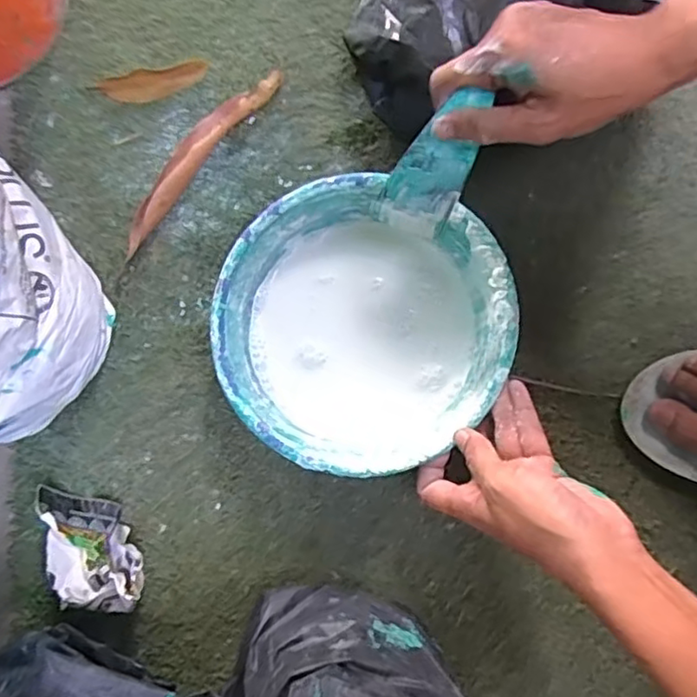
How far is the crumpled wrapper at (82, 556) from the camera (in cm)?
44.6
